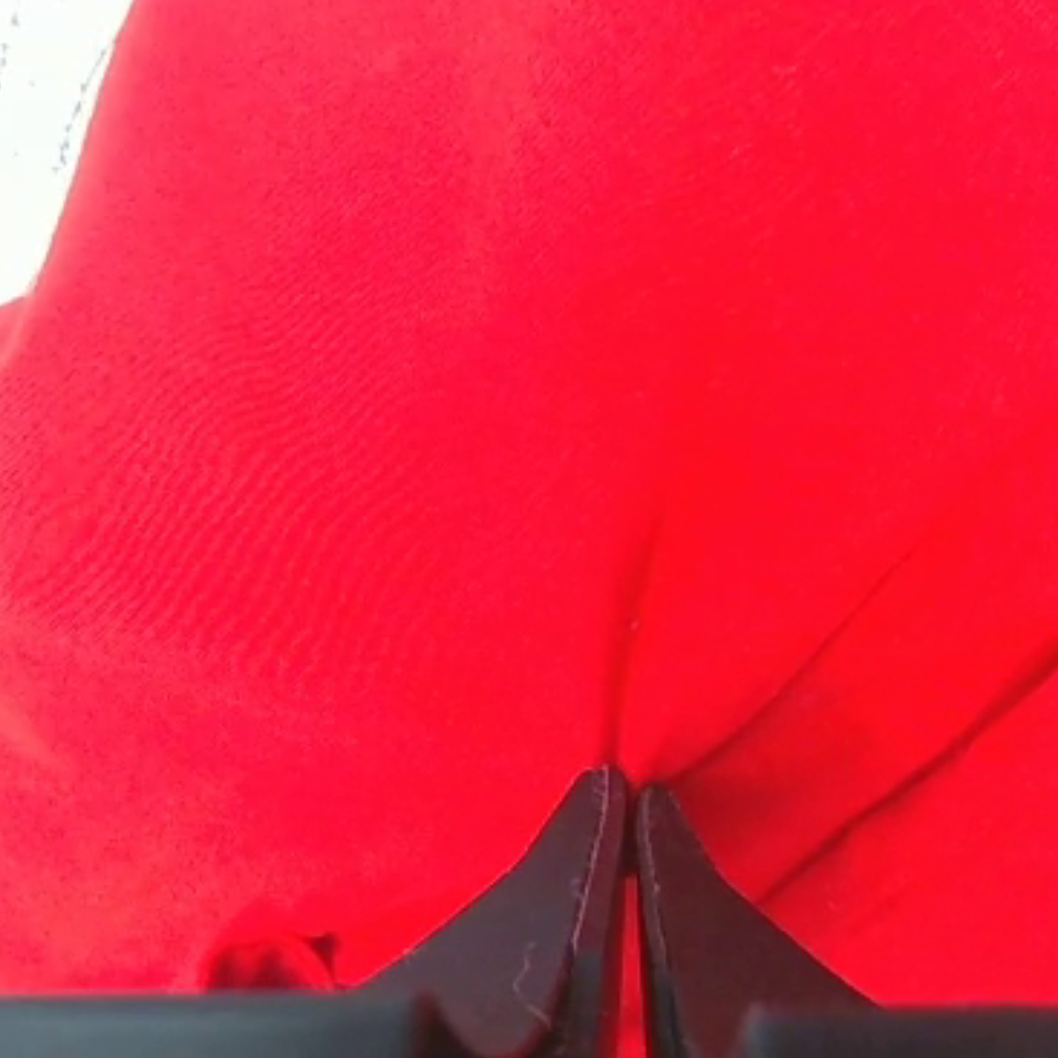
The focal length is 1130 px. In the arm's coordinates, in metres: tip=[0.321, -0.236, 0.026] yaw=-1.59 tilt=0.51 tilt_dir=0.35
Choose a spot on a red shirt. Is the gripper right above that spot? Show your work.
Red shirt: pixel (889, 396)
Going straight down, the gripper lands at: (625, 799)
Offset right in the image ≈ 0.030 m
Offset up in the image ≈ 0.054 m
Image right, in the arm's axes = (cos(yaw), sin(yaw)) = (cos(-1.59), sin(-1.59)) = (-0.019, -1.000)
Image up, in the arm's axes = (-sin(yaw), cos(yaw)) = (1.000, -0.019)
Move = offset right · image right + offset up · image up = 0.030 · (-0.019, -1.000) + 0.054 · (1.000, -0.019) = (0.053, -0.031) m
Target = tip + move = (0.321, -0.236) + (0.053, -0.031) = (0.374, -0.267) m
Distance to move = √(0.053² + (-0.031)²) = 0.061 m
Lined up (within 0.02 m)? 0.061 ≥ 0.02, so no
